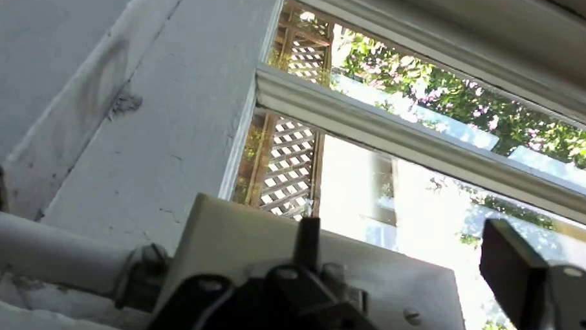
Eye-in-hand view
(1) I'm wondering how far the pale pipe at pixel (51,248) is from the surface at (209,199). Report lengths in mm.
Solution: about 55 mm
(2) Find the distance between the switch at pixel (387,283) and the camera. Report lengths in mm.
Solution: about 173 mm
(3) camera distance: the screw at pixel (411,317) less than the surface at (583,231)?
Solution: yes
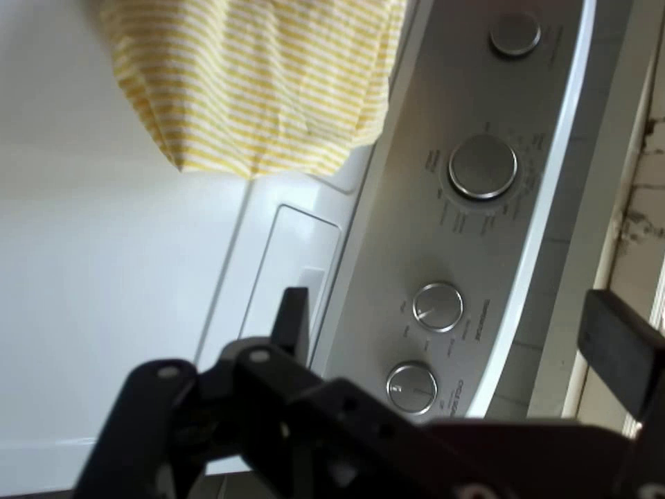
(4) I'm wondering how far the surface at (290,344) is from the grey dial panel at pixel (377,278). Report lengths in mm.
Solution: about 378 mm
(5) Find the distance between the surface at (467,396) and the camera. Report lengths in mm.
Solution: about 460 mm
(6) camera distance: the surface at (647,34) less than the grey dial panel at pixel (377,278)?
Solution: no
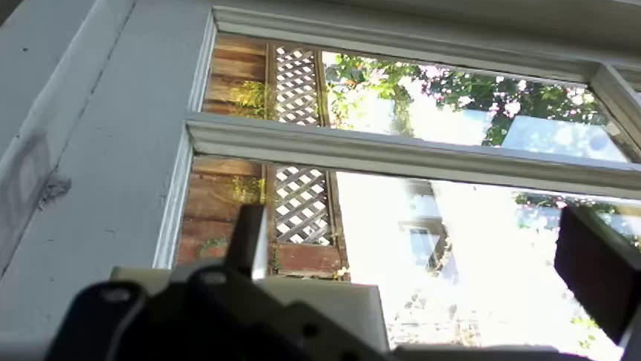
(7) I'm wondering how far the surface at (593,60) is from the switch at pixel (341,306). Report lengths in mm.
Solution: about 486 mm
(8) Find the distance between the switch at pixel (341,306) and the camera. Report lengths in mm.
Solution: about 219 mm
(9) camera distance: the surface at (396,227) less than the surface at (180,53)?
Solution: yes
